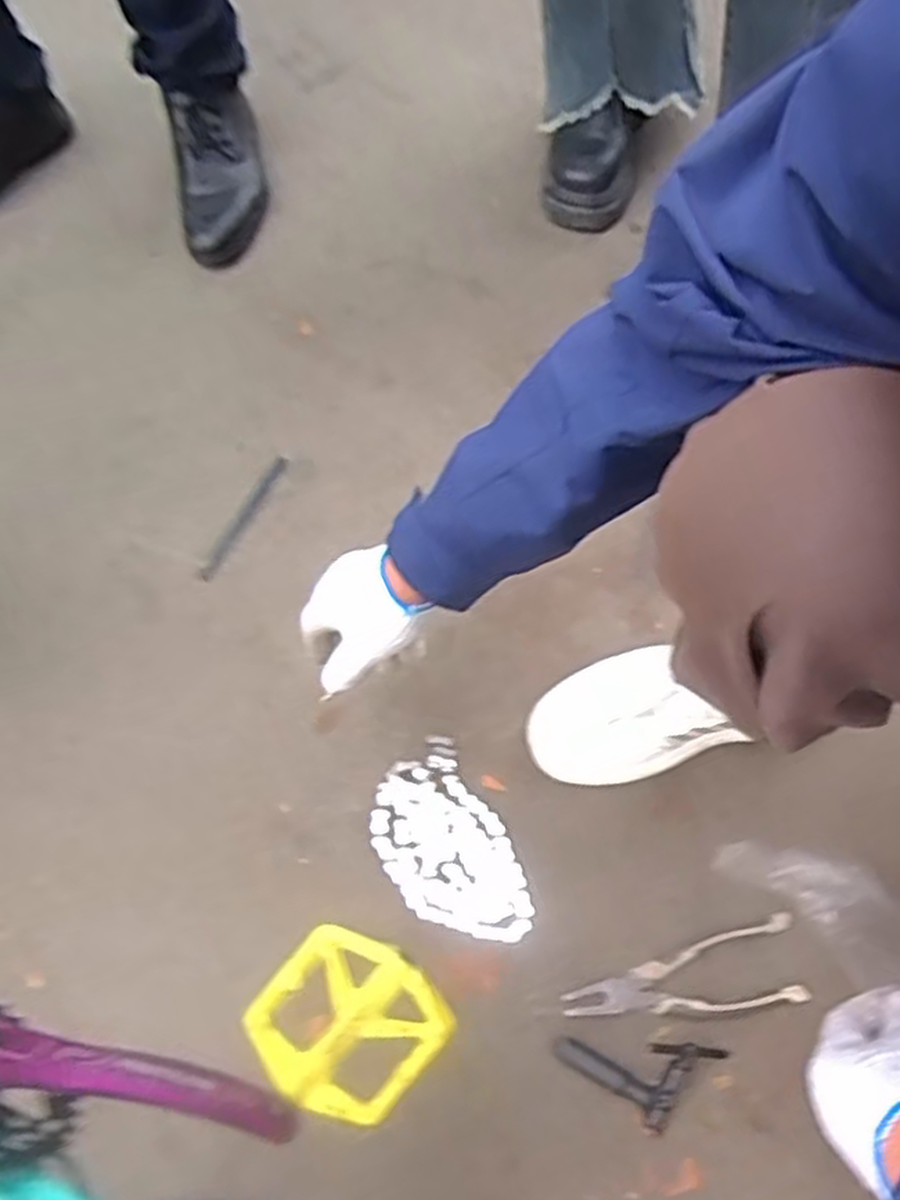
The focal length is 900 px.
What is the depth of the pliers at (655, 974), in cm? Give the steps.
Edge pixels: (560, 1003), (808, 992)
Physical size across the line of sight ≈ 20.4 cm
Size in pixels = √((808 − 560)² + (1003 − 992)²) = 248 px
Distance from the camera = focal length × physical size ÷ size in pixels = 900 × 20.4 ÷ 248 = 74.0 cm
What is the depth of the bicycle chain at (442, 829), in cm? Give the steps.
Edge pixels: (399, 760), (514, 945)
Physical size across the line of sight ≈ 18.9 cm
Size in pixels = √((514 − 399)² + (945 − 760)²) = 218 px
Distance from the camera = focal length × physical size ÷ size in pixels = 900 × 18.9 ÷ 218 = 78.0 cm
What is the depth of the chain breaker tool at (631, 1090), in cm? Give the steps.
Edge pixels: (553, 1054), (729, 1054)
Physical size across the line of sight ≈ 13.8 cm
Size in pixels = 729 − 553 = 176 px
Distance from the camera = focal length × physical size ÷ size in pixels = 900 × 13.8 ÷ 176 = 70.6 cm
